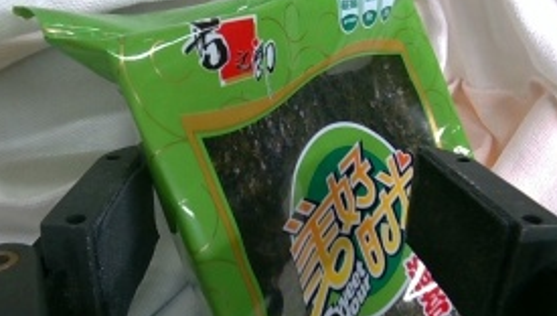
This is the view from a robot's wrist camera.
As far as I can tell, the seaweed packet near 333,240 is 10.8 cm from the camera.
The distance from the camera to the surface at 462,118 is 20.8 cm.
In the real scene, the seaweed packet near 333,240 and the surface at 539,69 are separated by 12.1 cm, point to point.
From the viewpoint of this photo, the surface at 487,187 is 8.5 cm away.
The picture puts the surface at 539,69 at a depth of 17.3 cm.
